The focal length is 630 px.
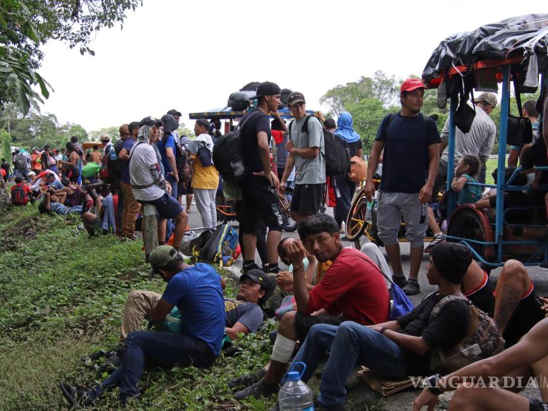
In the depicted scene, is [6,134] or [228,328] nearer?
[228,328]

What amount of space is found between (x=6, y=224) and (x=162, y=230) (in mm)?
9388

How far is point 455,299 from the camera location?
350 cm

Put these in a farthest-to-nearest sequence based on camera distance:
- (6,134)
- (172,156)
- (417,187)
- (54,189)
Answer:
(6,134)
(54,189)
(172,156)
(417,187)

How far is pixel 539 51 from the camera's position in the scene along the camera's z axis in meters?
5.21

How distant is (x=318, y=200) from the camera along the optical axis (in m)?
6.97

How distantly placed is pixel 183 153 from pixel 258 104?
152 inches

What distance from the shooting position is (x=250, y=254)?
6963mm

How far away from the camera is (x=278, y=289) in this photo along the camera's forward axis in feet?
20.5

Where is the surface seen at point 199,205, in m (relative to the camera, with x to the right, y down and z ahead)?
(-1.13, 0.00, 9.50)

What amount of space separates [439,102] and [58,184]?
1265cm

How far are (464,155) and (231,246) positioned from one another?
3.17 m

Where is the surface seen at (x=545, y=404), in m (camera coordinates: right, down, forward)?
(1.15, 0.85, 2.67)

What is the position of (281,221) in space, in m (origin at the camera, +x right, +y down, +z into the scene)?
(0.08, 0.18, 6.86)

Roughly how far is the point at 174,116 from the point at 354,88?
1206 inches

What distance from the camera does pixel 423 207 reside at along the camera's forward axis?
6.34 m

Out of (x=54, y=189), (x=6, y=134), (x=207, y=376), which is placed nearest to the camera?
(x=207, y=376)

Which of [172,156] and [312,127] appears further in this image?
[172,156]

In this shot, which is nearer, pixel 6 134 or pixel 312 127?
pixel 312 127

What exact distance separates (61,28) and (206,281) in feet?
43.5

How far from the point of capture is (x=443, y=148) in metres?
7.95

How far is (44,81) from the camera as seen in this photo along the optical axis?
4.32 m

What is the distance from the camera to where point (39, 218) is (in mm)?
15201
